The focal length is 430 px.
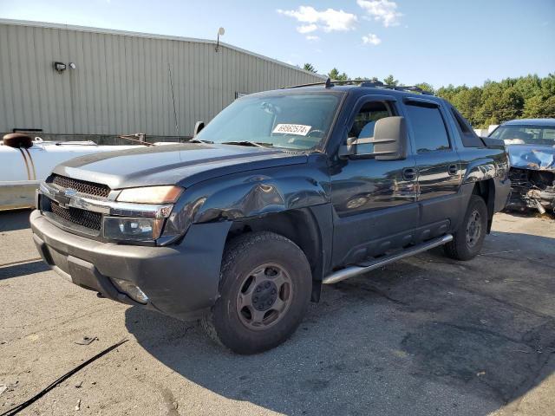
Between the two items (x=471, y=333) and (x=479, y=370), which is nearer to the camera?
(x=479, y=370)

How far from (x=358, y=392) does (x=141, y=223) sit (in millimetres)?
1613

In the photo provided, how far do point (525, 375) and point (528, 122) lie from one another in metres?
8.03

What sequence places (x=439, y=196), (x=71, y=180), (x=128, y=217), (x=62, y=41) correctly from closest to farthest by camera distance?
1. (x=128, y=217)
2. (x=71, y=180)
3. (x=439, y=196)
4. (x=62, y=41)

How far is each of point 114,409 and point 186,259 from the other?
35.4 inches

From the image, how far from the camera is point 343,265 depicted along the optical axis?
137 inches

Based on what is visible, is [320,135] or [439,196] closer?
[320,135]

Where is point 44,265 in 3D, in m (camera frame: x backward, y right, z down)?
(-4.58, -2.51, 0.62)

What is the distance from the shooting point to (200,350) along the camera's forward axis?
2.97m

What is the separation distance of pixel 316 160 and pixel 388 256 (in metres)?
1.24

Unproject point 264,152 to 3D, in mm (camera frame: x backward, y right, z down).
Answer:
(-3148, -93, -414)

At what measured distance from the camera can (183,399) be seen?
2.43 meters

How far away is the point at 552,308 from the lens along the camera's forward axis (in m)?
3.94

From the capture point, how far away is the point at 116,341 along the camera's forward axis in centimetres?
305

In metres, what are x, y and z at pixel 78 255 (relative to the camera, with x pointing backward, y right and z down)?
(-2.58, -1.21, 0.29)

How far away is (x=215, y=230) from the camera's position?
2502 millimetres

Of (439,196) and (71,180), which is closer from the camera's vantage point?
(71,180)

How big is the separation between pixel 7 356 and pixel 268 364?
172 centimetres

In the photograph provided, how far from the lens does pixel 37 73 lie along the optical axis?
12430 mm

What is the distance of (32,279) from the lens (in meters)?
4.18

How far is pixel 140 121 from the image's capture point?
14500 mm

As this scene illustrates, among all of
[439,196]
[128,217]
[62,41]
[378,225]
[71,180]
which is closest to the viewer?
[128,217]

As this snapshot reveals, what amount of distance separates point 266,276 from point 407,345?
3.90 ft
